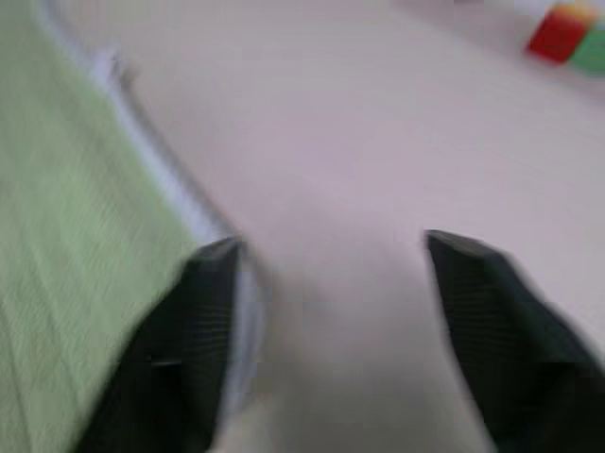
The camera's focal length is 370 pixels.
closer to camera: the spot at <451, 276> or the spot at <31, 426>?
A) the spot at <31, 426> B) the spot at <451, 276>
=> B
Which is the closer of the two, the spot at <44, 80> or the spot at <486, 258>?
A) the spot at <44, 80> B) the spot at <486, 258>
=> B
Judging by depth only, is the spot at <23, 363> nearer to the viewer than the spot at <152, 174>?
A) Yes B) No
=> A
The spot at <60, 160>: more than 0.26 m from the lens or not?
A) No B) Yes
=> A
